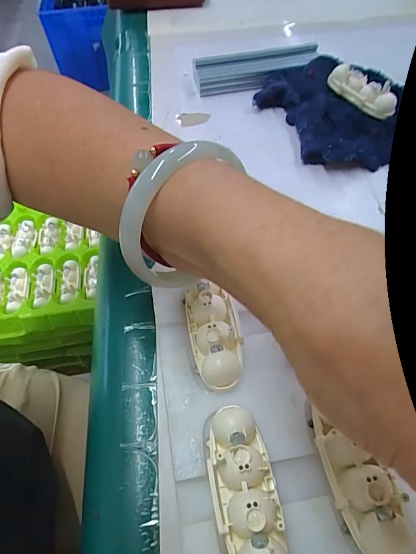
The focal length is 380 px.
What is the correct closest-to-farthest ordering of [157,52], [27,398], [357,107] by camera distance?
[357,107]
[27,398]
[157,52]

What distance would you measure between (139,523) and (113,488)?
1.9 cm

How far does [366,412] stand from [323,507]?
3.30 inches

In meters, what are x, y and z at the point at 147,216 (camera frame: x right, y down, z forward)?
(-0.022, -0.022, 0.136)

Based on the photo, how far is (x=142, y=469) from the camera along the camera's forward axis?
177 millimetres

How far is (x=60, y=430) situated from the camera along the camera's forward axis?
32.8 cm

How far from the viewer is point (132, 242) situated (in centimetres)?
13.7

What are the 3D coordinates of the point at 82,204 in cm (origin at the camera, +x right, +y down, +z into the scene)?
(-5.9, -3.4, 17.7)

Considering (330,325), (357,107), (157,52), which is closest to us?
(330,325)

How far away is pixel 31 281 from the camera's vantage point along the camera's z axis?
452mm

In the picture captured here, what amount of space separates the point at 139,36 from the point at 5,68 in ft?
0.954

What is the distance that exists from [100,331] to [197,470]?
0.101 m

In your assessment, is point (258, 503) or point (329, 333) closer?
point (329, 333)

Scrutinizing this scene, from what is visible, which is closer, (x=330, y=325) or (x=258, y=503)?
(x=330, y=325)

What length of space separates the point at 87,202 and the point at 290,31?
0.384 m

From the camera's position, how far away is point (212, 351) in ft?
0.566

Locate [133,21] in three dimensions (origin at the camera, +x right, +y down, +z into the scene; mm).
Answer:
(-88, -303, 449)

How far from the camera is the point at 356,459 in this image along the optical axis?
150mm

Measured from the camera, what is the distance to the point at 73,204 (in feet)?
0.602

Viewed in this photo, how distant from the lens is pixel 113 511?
16.8 centimetres

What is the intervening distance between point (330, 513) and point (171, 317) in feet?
0.364

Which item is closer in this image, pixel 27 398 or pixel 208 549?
pixel 208 549

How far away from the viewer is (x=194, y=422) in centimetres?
16.9
